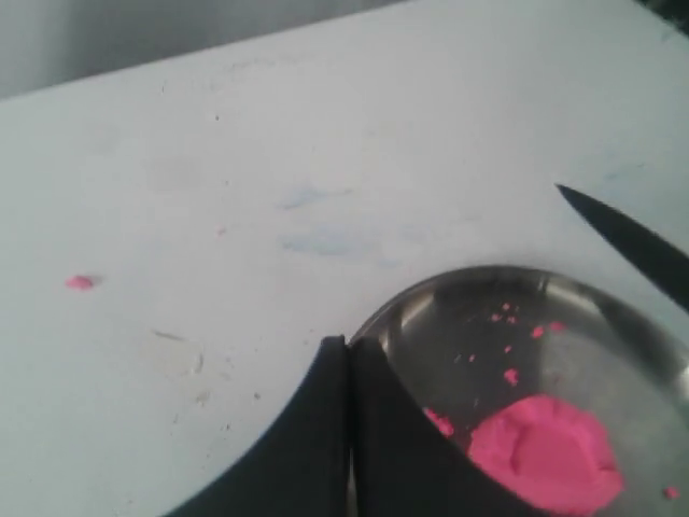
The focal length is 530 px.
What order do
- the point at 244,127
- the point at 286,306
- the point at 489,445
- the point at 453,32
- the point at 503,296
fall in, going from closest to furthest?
the point at 489,445
the point at 286,306
the point at 503,296
the point at 244,127
the point at 453,32

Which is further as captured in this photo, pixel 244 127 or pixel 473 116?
pixel 473 116

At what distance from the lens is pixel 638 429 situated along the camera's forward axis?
0.298 meters

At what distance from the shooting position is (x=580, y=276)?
36.1cm

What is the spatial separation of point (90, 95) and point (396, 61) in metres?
0.251

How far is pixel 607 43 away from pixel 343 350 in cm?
57.6

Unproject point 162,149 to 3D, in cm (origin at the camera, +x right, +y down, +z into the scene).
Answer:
(-12.3, -5.8, 36.2)

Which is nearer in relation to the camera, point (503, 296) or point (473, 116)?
point (503, 296)

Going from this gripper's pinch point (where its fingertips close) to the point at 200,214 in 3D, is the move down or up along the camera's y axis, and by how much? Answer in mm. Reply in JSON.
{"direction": "up", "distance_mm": 45}

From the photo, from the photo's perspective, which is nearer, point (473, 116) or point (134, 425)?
point (134, 425)

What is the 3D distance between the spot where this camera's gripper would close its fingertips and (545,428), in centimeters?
17.5

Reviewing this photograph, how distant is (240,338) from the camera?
0.292 m

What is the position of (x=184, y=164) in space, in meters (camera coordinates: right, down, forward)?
(-0.107, -0.048, 0.358)

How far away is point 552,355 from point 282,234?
0.590 feet

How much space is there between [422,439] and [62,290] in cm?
26.8

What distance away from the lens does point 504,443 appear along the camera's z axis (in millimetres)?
246

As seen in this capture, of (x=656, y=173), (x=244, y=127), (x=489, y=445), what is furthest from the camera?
(x=656, y=173)

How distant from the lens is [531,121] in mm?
456

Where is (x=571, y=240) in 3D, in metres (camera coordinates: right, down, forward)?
(0.163, 0.004, 0.380)

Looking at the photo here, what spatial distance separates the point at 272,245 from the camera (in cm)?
33.3

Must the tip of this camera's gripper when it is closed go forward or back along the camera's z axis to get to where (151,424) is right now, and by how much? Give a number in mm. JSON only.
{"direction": "forward", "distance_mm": 138}

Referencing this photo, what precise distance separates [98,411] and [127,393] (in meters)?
0.015

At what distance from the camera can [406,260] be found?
34.3 cm

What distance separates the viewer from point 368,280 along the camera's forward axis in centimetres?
32.8

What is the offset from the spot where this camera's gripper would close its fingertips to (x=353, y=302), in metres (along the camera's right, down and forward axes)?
(0.005, 0.008, 0.197)

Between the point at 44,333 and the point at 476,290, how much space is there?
0.244 meters

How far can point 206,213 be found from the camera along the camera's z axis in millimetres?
337
